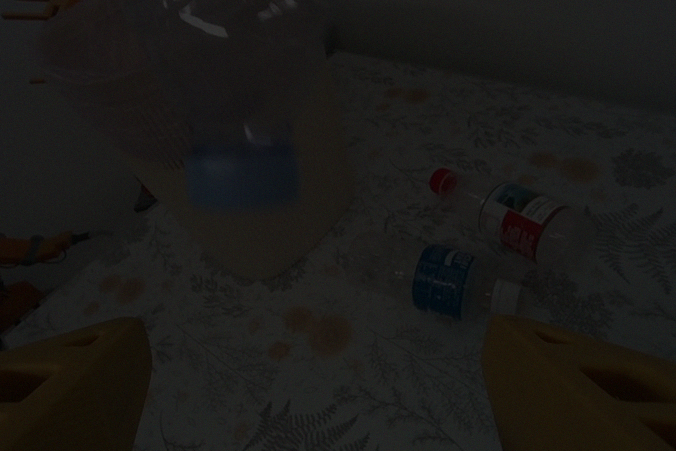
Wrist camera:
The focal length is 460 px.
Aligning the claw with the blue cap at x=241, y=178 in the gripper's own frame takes 1.9 cm to the left and 1.8 cm up.
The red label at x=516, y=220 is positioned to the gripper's right.
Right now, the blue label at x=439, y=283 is 34.3 cm from the gripper tips.
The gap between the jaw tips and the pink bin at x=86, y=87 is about 31.7 cm.
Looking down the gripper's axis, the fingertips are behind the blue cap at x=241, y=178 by 3.7 cm.
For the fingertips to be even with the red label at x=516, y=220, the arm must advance 29.9 cm.
